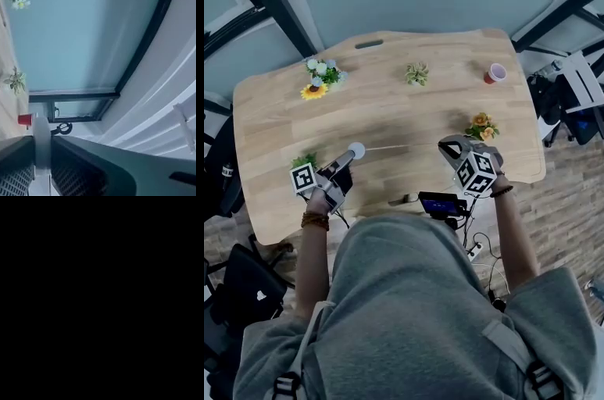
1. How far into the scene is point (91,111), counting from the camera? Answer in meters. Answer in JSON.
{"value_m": 2.31}
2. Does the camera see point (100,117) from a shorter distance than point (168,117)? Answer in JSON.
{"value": false}
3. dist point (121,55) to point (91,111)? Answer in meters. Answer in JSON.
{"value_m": 1.21}
